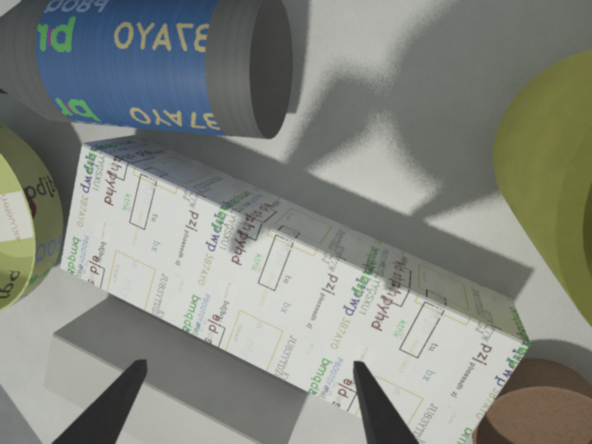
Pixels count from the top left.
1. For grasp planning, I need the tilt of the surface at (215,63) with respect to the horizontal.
roughly 2 deg
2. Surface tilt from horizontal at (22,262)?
roughly 37 deg
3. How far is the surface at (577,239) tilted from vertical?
roughly 90 deg
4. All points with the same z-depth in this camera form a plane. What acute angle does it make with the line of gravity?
roughly 68 deg
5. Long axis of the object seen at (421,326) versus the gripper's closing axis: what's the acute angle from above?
roughly 19 deg
